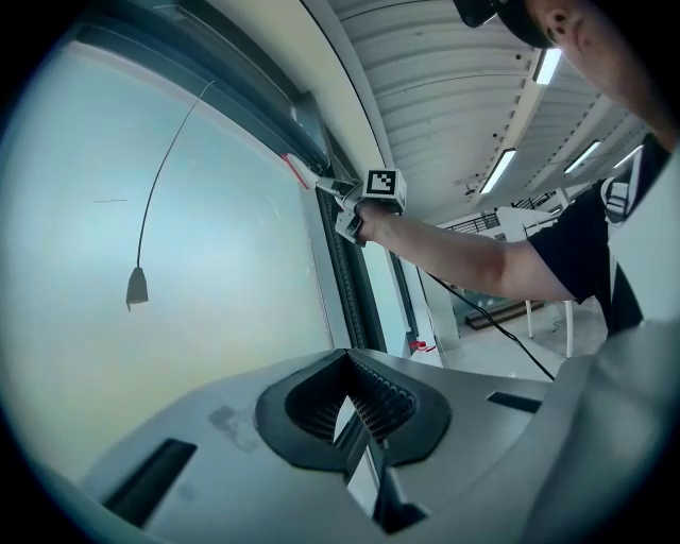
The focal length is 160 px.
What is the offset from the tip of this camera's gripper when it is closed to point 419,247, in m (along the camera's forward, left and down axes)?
(0.166, -0.130, -0.097)

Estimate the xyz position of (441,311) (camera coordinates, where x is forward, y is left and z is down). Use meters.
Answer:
(2.671, -1.813, 0.766)

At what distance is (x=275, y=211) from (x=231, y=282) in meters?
0.22

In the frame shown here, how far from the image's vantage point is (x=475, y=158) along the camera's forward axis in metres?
1.67

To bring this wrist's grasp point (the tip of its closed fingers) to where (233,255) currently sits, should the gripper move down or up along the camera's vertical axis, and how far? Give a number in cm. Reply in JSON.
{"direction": "up", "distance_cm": 7.9}

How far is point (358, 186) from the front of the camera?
0.29 meters

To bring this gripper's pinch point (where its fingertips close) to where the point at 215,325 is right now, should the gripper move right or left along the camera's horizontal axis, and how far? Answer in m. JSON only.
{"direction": "left", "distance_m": 0.189}

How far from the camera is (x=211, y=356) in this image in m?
0.17

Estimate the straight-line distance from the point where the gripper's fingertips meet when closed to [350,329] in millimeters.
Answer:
331

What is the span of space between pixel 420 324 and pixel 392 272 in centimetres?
149.8

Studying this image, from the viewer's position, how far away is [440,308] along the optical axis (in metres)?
2.69

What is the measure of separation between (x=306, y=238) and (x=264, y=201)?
0.17 metres

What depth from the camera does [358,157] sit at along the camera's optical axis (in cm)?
131.3

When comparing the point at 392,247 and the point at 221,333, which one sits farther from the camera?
the point at 392,247

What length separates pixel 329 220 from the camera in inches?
18.74

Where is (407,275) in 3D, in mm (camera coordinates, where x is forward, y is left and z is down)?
(2962, -1224, 98)

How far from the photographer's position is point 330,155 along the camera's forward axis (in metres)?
0.56

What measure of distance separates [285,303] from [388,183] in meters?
0.31

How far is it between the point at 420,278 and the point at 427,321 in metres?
0.82

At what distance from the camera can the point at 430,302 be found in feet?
9.06

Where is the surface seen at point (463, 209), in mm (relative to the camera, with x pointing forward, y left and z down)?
(3304, -2972, -1509)

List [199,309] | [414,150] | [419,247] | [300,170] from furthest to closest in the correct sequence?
1. [414,150]
2. [300,170]
3. [419,247]
4. [199,309]

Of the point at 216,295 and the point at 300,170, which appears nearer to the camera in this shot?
the point at 216,295

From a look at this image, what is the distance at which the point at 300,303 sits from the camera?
36.6 centimetres

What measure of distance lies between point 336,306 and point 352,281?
0.280ft

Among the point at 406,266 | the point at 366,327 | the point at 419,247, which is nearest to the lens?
the point at 419,247

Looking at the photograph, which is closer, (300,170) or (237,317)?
(237,317)
